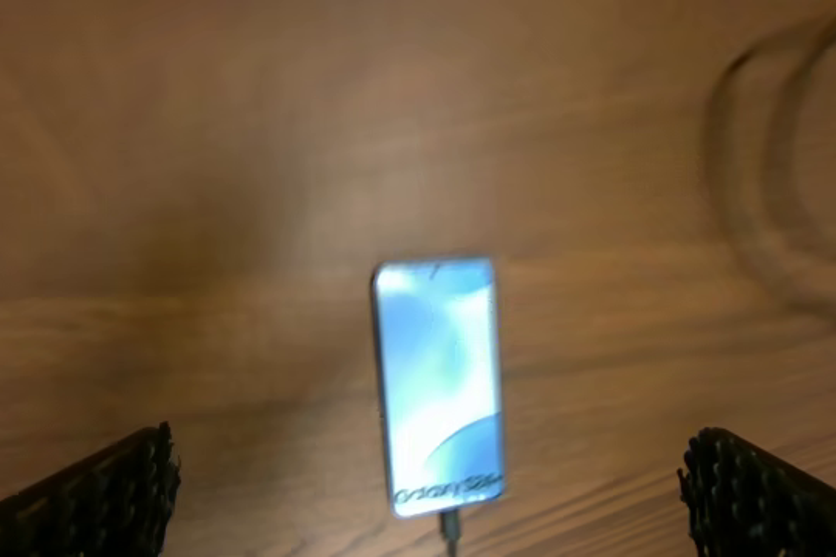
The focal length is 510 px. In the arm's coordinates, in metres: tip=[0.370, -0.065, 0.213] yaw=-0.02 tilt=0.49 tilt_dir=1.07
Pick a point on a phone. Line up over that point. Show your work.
Phone: at (434, 294)
Going straight down, the gripper lands at: (328, 325)
Gap right in the image ≈ 0.064 m
Gap up in the image ≈ 0.019 m
Image right, in the arm's axes = (cos(yaw), sin(yaw)) = (cos(-0.02), sin(-0.02)) = (1.000, -0.020)
Image up, in the arm's axes = (-sin(yaw), cos(yaw)) = (0.020, 1.000)
Move = gap right × image right + gap up × image up = 0.064 × (1.000, -0.020) + 0.019 × (0.020, 1.000) = (0.064, 0.018) m
Target = tip + move = (0.370, -0.065) + (0.064, 0.018) = (0.434, -0.047) m
Distance to move = √(0.064² + 0.018²) = 0.066 m
Lined up to begin with (within 0.02 m)? 0.066 ≥ 0.02, so no
